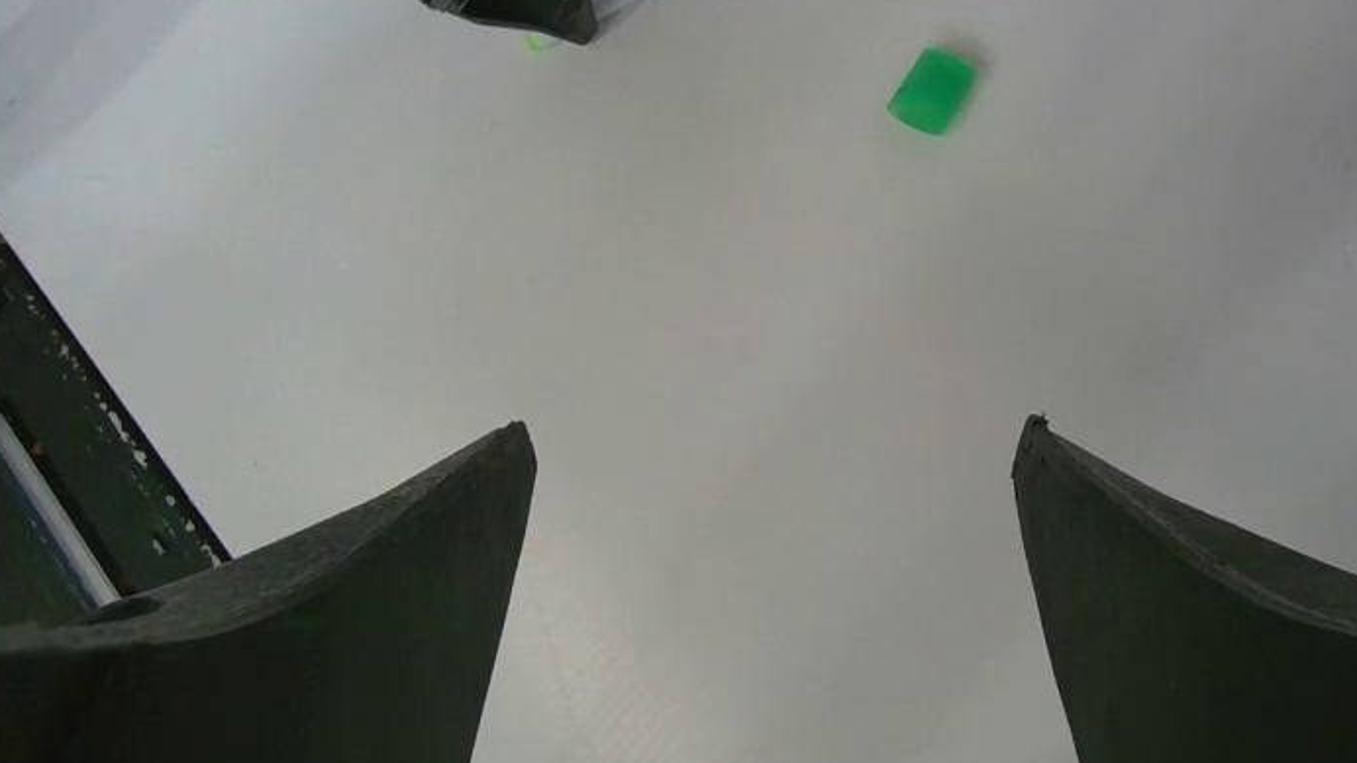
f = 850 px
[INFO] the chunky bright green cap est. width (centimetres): 2.6
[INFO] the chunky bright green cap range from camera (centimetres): 35.0
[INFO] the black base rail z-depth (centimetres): 42.4
